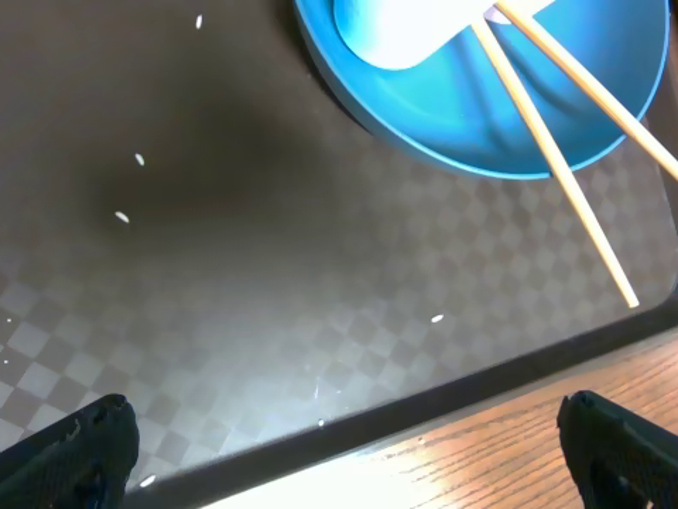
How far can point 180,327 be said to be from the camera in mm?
208

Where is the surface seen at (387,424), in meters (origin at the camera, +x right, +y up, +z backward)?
(0.024, -0.083, -0.222)

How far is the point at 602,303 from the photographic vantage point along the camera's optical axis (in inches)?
10.49

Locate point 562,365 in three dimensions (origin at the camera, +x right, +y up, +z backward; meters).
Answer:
(0.123, -0.061, -0.250)

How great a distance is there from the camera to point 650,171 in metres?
0.283

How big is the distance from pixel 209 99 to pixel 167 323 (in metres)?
0.106

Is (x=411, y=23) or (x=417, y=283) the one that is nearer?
(x=411, y=23)

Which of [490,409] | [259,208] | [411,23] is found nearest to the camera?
[411,23]

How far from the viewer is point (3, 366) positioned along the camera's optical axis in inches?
7.43

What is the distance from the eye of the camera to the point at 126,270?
0.668ft

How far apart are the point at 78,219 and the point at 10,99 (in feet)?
0.193

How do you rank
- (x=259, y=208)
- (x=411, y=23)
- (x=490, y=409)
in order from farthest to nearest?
(x=490, y=409)
(x=259, y=208)
(x=411, y=23)

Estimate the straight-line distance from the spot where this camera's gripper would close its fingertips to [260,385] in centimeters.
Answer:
12.8

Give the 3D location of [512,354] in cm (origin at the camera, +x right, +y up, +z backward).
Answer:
(9.5, -5.4, -24.9)

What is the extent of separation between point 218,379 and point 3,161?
13.1 cm

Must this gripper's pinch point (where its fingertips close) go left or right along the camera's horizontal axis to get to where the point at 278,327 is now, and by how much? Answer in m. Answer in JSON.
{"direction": "left", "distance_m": 0.029}

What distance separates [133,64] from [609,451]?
230 millimetres

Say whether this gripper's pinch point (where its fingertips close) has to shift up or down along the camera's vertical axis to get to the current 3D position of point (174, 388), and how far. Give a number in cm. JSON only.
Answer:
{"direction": "down", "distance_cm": 2.6}

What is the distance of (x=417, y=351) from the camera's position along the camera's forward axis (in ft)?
0.771

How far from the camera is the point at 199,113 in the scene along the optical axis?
0.713ft

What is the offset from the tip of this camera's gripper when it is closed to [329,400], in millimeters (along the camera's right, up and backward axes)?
(-5, -37, -127)

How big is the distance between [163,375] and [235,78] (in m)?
0.143

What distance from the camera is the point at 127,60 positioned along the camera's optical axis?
21.1cm

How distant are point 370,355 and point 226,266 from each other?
8.3cm

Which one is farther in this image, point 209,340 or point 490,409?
point 490,409

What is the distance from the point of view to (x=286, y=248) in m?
0.222
